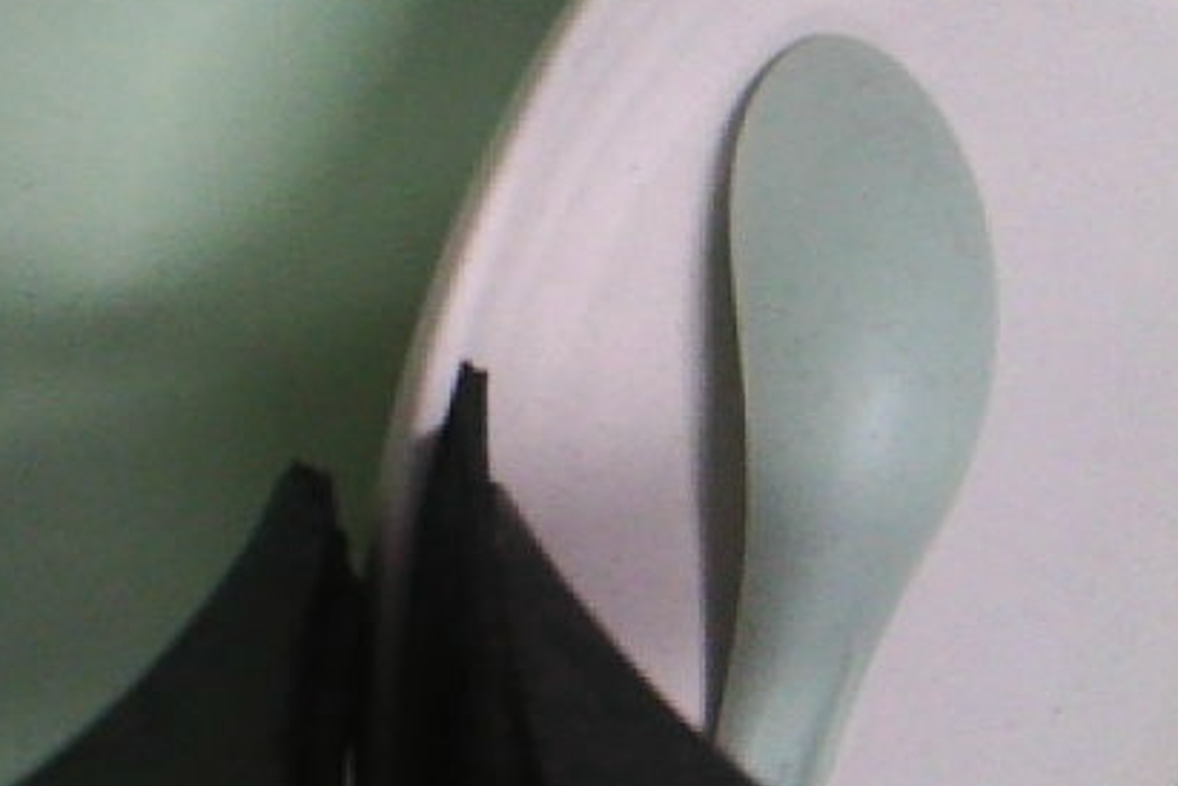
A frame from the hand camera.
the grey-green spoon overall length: 3.2in
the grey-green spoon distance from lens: 6.6in
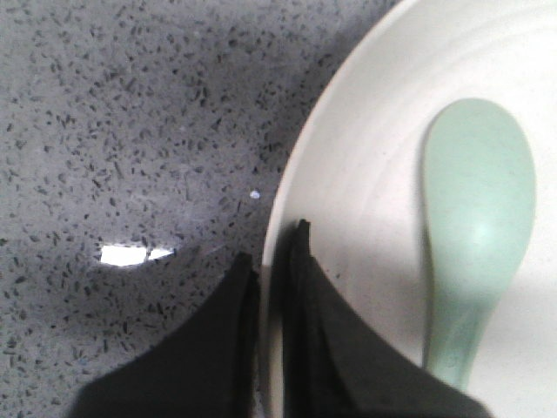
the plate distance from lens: 5.5in
